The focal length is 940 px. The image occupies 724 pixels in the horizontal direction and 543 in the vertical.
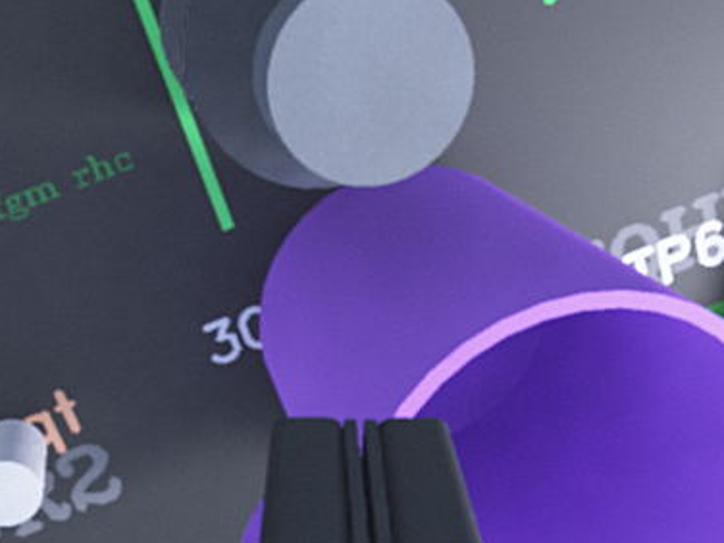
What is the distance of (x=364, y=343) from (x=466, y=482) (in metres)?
0.089

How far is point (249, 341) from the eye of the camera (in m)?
0.254

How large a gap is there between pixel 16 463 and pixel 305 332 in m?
0.080

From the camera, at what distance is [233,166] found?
0.779ft

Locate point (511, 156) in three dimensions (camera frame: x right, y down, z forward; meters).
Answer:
(0.039, -0.031, 0.257)

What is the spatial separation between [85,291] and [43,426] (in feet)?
0.131

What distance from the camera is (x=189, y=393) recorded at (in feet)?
0.834

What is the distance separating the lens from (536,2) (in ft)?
0.805

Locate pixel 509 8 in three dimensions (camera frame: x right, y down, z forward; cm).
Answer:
(3.7, -6.7, 24.4)

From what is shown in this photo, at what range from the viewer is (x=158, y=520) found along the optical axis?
26.4 centimetres

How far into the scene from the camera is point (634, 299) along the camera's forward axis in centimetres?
16.3

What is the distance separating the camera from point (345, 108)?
13.3 cm

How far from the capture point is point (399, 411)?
15.8 cm
